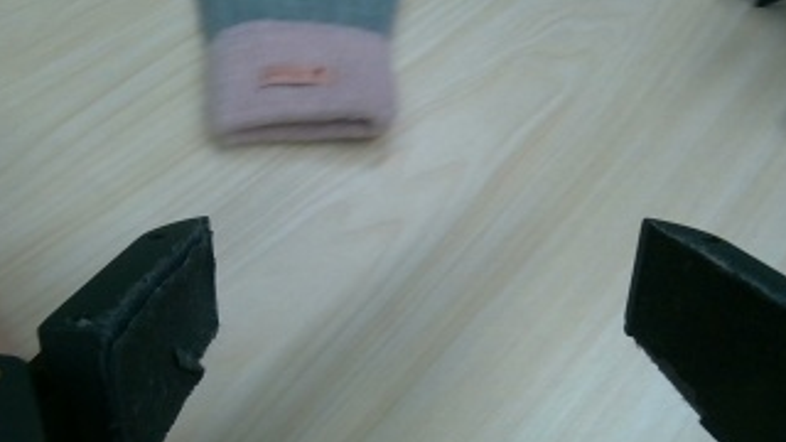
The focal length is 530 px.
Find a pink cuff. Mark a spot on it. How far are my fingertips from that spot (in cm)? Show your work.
Where the fingertips would meet: at (424, 244), depth ≈ 11.2 cm
Pink cuff: at (295, 30), depth ≈ 23.7 cm
Forward = object depth − fingertip depth = 23.7 − 11.2 = 12.5 cm
Right of the fingertips ≈ -4.5 cm
Down from the fingertips ≈ -8.8 cm
Distance = √(forward² + right² + down²) = √(12.5² + (-4.5)² + (-8.8)²) = 15.9 cm
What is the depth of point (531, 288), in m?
0.214
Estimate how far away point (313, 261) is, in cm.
20.8
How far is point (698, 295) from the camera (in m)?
0.076
